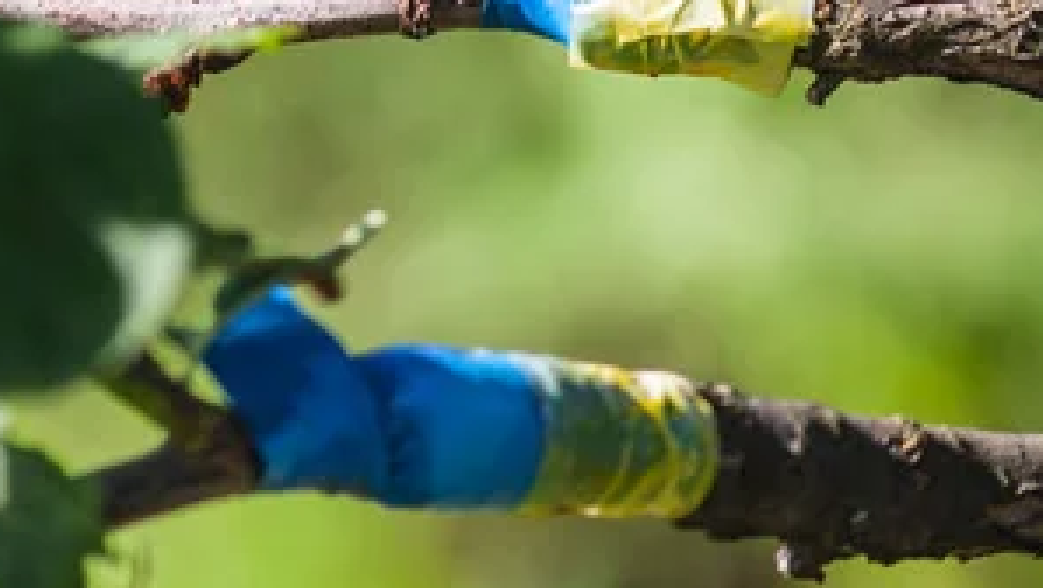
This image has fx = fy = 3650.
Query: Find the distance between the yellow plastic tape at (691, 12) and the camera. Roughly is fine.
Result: 41 centimeters
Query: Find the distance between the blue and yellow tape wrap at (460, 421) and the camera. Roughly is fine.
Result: 40 centimeters
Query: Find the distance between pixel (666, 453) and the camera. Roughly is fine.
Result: 41 centimeters
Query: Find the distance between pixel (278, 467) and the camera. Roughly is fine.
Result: 39 centimeters
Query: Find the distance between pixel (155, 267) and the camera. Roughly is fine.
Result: 31 centimeters
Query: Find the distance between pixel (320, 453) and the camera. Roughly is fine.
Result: 39 centimeters
